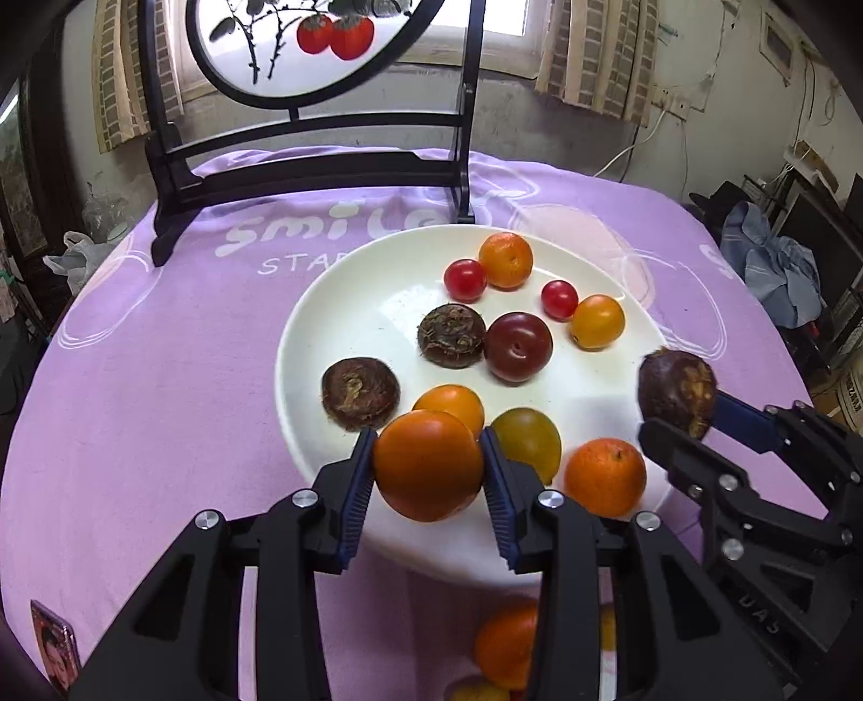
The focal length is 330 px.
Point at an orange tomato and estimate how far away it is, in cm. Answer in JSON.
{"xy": [427, 465], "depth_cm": 9.7}
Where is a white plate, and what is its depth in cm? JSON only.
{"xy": [346, 302], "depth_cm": 22.0}
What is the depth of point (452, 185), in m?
0.31
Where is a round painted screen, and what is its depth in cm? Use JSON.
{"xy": [302, 162], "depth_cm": 29.5}
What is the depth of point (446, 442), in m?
0.10
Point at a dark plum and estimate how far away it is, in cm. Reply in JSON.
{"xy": [518, 348], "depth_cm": 17.8}
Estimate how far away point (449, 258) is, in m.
0.26
